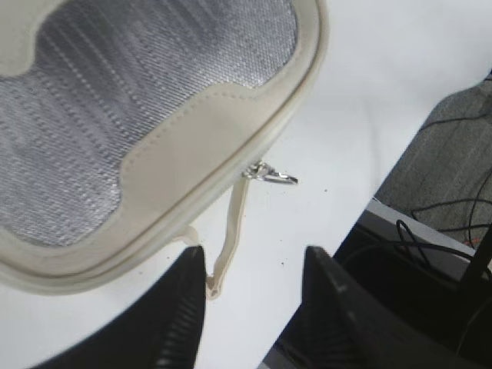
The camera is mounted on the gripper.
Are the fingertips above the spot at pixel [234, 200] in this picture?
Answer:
No.
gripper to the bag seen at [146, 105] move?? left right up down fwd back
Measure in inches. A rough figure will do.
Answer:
I'd say 2 inches to the left, 2 inches up and 2 inches forward.
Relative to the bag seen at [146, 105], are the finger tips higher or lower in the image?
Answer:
In the image, the finger tips appear lower than the bag seen at [146, 105].
